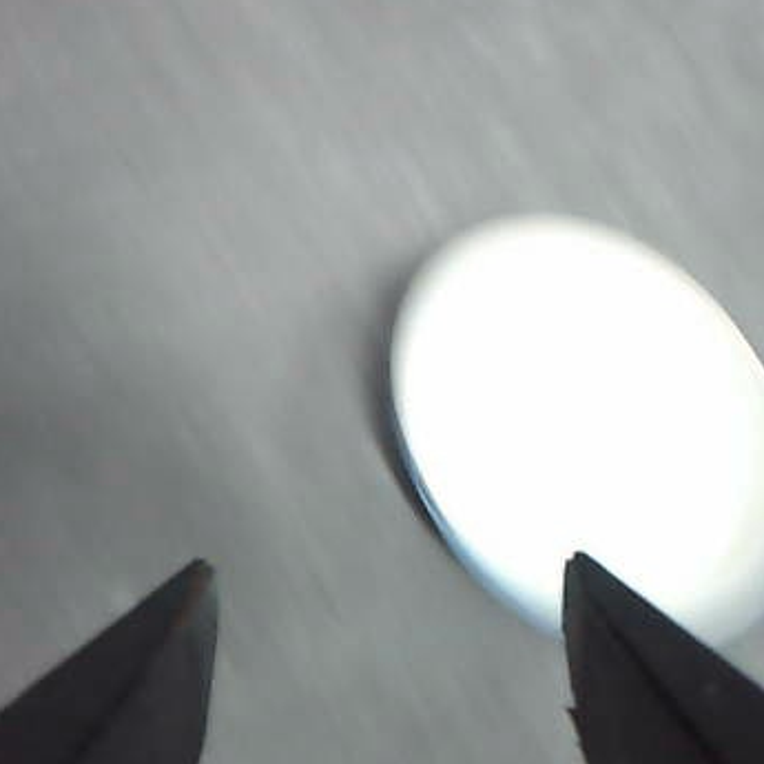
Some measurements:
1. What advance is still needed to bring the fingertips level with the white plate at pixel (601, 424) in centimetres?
Approx. 34.4 cm.
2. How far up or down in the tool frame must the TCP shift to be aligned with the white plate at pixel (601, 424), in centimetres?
Down 13.9 cm.
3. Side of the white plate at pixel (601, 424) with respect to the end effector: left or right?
Right.
